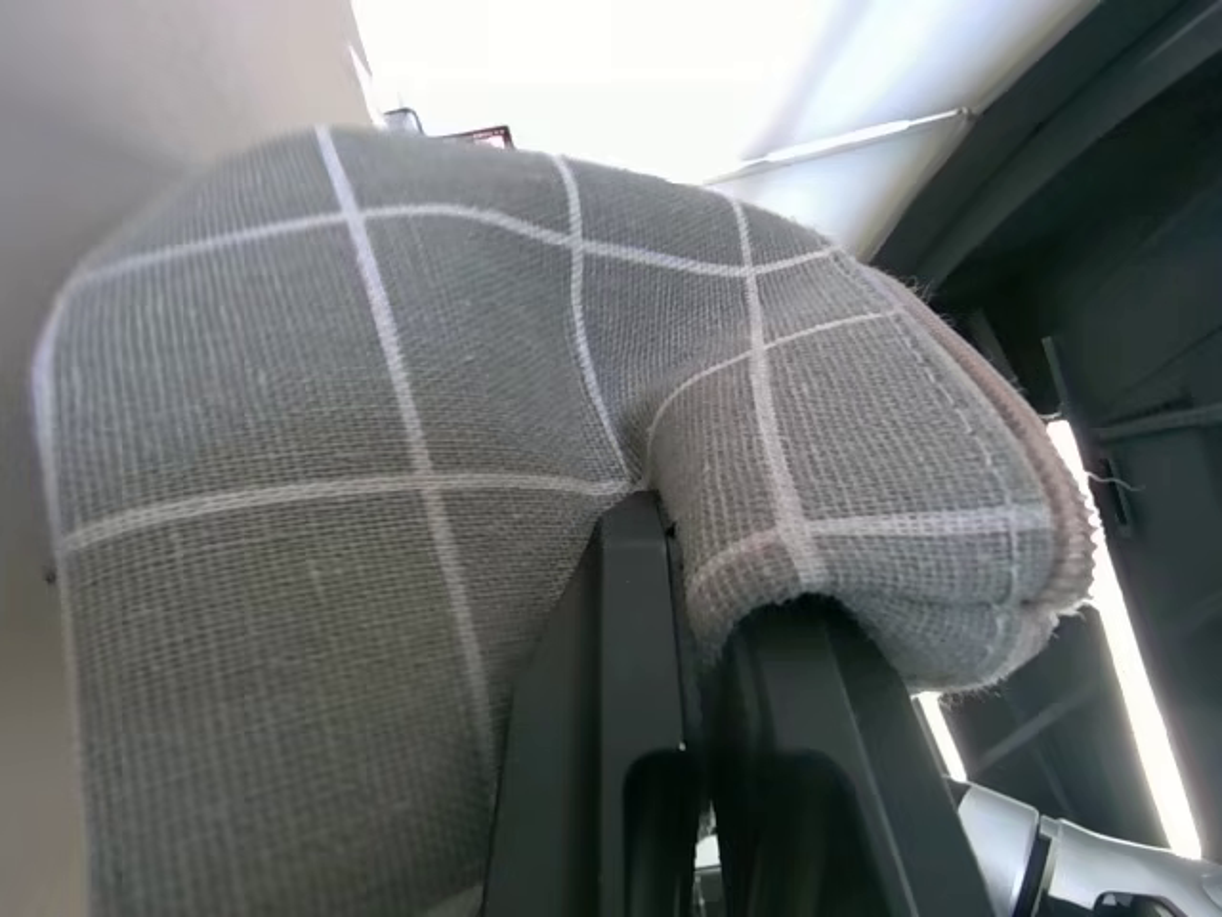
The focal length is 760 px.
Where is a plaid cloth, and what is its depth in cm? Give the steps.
Pixel: (384, 480)
Endpoints: (53, 559), (1047, 440)
Size in the image = √((1047 − 53)² + (559 − 440)²) = 1001 px
Real size ≈ 10.0 cm
Distance from the camera = focal length × real size ÷ size in the image = 760 × 10.0 ÷ 1001 = 7.6 cm
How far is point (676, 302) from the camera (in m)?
0.118
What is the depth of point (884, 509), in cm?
7.0
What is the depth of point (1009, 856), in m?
0.312
